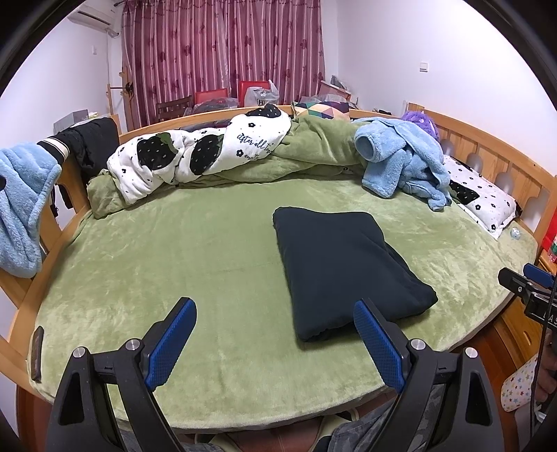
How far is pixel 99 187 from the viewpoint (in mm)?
603

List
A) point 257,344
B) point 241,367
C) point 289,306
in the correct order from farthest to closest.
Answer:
1. point 289,306
2. point 257,344
3. point 241,367

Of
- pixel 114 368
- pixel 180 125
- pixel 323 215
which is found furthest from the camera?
pixel 180 125

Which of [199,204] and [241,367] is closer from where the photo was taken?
[241,367]

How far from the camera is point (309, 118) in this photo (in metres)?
0.786

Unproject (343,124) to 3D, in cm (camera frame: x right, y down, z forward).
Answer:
(26.7, -46.1, 71.5)

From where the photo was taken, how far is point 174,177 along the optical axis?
2.505 feet

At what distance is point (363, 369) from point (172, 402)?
1.023 ft

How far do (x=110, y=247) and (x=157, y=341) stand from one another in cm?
64.8

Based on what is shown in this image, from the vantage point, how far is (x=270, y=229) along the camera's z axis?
57.0 cm

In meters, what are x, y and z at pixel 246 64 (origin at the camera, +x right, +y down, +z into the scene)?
(-0.313, -1.965, 1.747)

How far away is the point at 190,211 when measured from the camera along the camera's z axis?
2.176 feet

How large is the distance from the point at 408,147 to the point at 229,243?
78.0cm

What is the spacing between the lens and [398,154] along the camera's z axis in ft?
2.164

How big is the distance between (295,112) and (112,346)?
1.253m

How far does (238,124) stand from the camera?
0.719 meters

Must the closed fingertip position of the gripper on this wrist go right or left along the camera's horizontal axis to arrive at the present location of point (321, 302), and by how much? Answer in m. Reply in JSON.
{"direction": "right", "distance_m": 0.071}

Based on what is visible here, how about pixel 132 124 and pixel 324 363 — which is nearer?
pixel 324 363

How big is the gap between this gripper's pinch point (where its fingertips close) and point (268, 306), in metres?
0.268

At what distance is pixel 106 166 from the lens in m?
0.656

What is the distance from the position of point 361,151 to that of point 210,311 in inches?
28.07

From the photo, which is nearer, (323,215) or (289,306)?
(289,306)

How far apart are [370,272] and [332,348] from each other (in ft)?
0.497

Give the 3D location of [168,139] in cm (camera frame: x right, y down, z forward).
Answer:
(-41.8, -40.2, 69.3)

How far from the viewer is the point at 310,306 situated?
1.042ft

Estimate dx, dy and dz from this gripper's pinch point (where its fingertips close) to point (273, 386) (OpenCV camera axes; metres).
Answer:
(-0.003, 0.184, 0.142)

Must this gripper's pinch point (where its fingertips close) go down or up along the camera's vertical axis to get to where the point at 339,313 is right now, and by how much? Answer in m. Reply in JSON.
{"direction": "down", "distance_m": 0.071}
